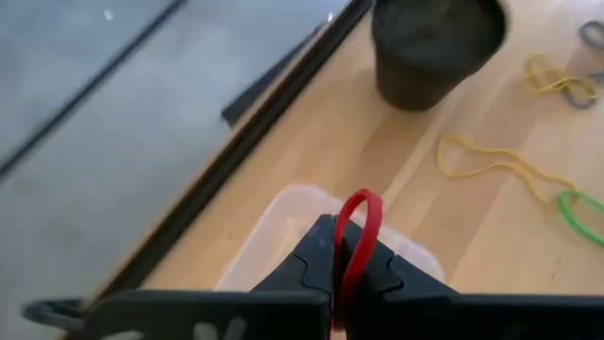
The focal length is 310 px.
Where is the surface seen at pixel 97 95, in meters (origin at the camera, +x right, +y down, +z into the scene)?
(-0.964, -0.360, 1.410)

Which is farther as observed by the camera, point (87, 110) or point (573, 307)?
point (87, 110)

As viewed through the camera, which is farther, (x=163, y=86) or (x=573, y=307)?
(x=163, y=86)

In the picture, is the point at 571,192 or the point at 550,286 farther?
the point at 571,192

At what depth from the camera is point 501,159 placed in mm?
317

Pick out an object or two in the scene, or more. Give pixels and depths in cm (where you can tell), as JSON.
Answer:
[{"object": "bin", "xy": [275, 227], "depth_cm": 31.0}, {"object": "red rubber band", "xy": [363, 212]}]

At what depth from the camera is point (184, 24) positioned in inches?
59.37

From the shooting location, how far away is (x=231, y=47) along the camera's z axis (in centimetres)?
143.1

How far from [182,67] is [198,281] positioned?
135.0 cm

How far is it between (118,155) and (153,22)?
0.728 metres

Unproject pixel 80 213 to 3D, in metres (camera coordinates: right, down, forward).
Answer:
(-0.904, 0.165, 1.221)

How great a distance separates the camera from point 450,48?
0.266m

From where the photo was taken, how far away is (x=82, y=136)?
52.85 inches

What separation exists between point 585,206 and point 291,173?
0.957ft

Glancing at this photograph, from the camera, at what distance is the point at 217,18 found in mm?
1501

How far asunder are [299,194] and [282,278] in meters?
0.258

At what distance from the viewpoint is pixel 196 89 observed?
1.370 metres

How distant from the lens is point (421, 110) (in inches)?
13.52
